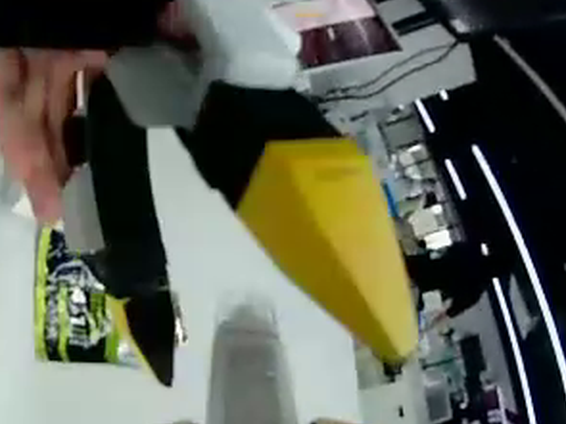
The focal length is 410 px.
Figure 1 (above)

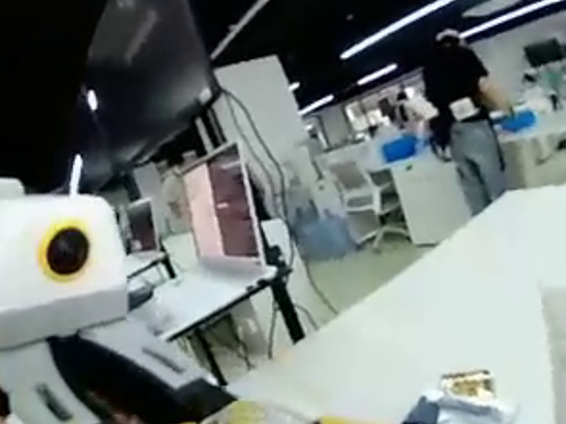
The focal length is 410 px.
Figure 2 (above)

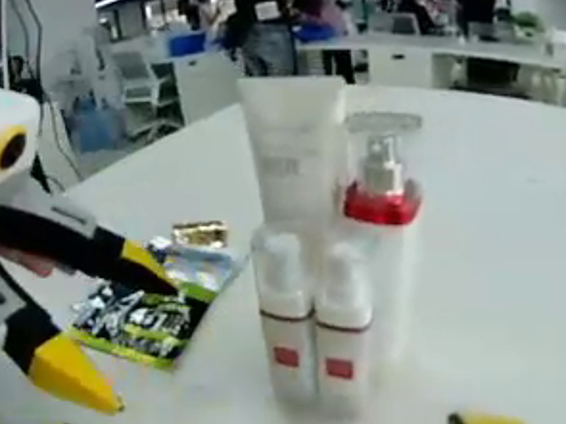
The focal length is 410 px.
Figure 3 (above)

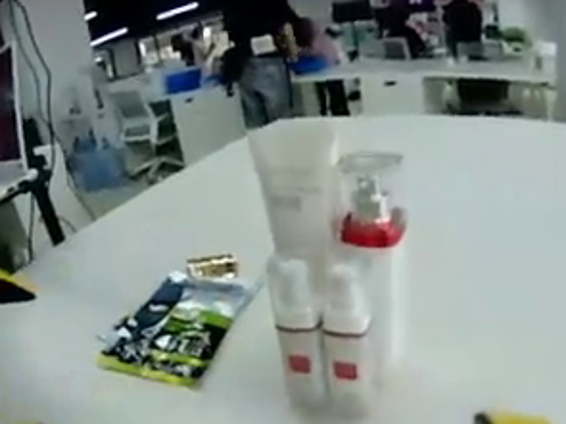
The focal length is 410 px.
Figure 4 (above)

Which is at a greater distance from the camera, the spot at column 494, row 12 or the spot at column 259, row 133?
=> the spot at column 494, row 12
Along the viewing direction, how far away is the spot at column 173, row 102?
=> 10.1 ft
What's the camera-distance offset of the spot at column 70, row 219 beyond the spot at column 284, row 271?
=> 5.8 ft
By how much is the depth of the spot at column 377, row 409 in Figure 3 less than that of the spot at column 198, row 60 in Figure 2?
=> 1.0 ft
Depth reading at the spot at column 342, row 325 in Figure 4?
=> 0.7 ft
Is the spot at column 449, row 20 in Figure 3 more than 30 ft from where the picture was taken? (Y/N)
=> N
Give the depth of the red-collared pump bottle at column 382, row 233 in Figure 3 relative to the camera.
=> 0.6 ft
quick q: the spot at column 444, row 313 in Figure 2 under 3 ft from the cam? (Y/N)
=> Y
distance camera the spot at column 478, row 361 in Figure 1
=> 15.5 ft
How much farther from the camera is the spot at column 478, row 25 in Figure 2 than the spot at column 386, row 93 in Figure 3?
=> 12.1 ft
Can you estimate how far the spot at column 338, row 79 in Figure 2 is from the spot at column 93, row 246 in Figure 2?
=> 18.0 ft
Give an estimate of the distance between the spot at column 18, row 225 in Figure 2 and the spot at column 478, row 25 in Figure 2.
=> 19.6 ft
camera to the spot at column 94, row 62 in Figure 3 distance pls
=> 11.4 ft
